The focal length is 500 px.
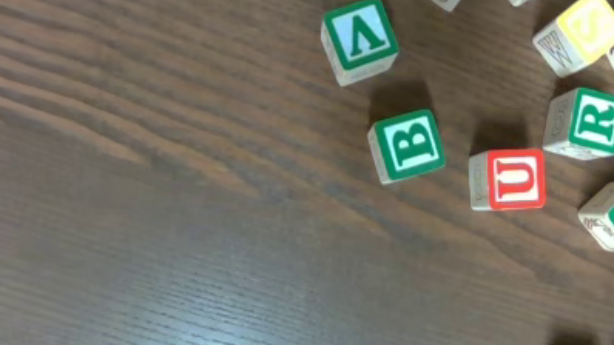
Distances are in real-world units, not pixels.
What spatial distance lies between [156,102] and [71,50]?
0.050 metres

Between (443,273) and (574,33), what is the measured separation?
0.474ft

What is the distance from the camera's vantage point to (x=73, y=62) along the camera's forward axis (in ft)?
0.916

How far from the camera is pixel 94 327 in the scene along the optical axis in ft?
0.882

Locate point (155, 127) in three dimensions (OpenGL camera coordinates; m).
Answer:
(-0.078, 0.023, -0.276)

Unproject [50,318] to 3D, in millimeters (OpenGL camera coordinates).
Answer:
(-130, -75, -269)

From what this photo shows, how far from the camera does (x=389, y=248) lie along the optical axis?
27.0cm

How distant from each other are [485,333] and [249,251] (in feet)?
0.456

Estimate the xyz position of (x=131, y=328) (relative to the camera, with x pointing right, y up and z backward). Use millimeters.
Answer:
(-90, -82, -269)

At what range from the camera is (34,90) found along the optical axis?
0.278 metres

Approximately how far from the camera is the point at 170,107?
0.277 m

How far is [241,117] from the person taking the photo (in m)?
0.276

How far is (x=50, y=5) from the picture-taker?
0.281m

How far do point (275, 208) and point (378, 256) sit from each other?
6.2 centimetres

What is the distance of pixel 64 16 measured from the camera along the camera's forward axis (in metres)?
0.281

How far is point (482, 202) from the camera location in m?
0.253

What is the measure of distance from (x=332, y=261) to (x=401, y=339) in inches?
2.30

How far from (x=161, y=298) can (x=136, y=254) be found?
0.026 metres
